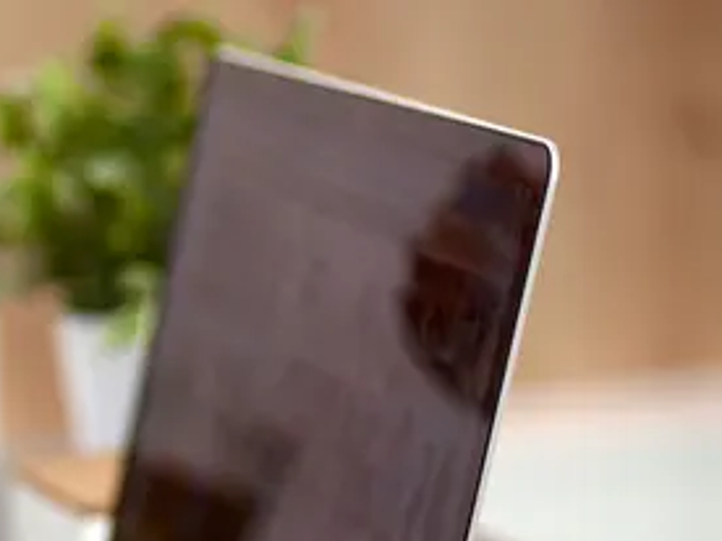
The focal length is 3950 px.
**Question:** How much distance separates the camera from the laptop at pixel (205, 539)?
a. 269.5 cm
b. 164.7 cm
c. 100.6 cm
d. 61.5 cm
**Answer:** b

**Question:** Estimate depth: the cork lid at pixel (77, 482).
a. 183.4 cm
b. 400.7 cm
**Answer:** a

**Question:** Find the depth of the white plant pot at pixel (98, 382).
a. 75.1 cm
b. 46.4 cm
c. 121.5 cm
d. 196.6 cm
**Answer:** d

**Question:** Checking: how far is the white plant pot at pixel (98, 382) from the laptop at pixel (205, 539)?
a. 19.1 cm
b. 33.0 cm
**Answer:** b

